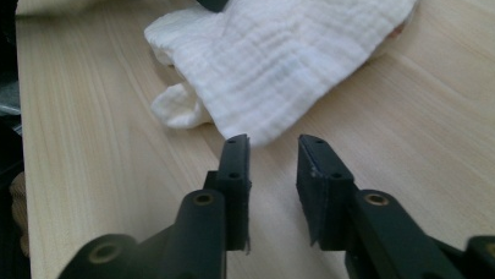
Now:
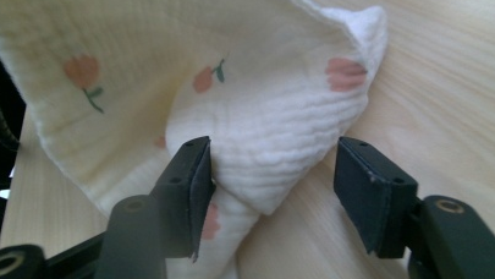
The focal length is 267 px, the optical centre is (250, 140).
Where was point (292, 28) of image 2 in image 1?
out of view
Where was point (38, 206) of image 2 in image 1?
[52, 45]
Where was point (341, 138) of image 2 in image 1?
on the gripper
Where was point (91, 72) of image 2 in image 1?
out of view
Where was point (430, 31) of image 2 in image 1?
out of view
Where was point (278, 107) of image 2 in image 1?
out of view
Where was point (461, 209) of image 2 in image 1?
on the gripper
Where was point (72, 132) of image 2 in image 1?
out of view
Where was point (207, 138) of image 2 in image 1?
on the gripper
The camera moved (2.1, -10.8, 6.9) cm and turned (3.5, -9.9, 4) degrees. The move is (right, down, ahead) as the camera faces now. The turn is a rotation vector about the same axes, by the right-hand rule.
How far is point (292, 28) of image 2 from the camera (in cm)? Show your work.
In image 1: out of view, so can't triangulate
Estimated depth ~ 10.9 cm
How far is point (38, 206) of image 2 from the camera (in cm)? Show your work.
In image 1: (52, 45)
Lens distortion: small
Without the rotation = (52, 45) rotated by (-3.5, 9.9, -4) degrees = (114, 82)
Disparity in y = 82 - 206 = -124 px
Pixels from centre = 82 - 140 = -58 px
Depth = (focal length * move down - pixels from centre * move ahead) / disparity = (267 * (-10.8) - (-58) * 6.9) / (-124) = (-2883.6 - (-400.2)) / (-124) = -2483.4 / (-124) = 20.0 cm
